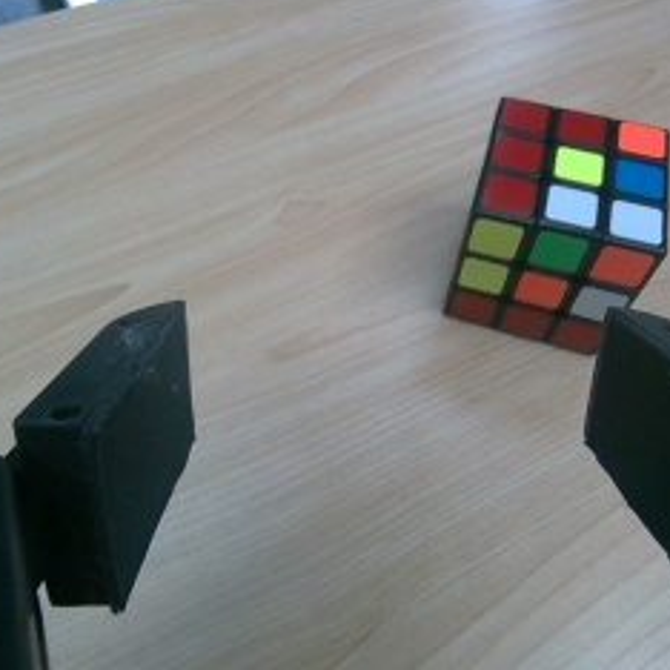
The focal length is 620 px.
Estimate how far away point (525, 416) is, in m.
0.21
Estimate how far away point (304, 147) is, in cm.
27.6
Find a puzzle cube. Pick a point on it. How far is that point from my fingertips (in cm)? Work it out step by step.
Where the fingertips would meet: at (388, 368), depth ≈ 11.4 cm
Puzzle cube: at (565, 244), depth ≈ 18.1 cm
Forward = object depth - fingertip depth = 18.1 - 11.4 = 6.7 cm
Right of the fingertips ≈ 5.8 cm
Down from the fingertips ≈ -3.2 cm
Distance = sqrt(forward^2 + right^2 + down^2) = sqrt(6.7^2 + 5.8^2 + (-3.2)^2) = 9.4 cm
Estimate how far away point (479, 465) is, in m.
0.20
